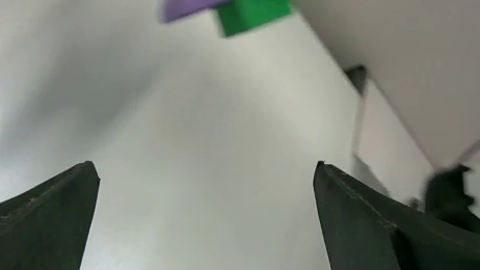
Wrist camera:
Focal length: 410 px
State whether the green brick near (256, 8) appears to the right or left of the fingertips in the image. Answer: Right
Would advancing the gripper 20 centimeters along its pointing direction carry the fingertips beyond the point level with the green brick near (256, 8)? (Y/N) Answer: Y
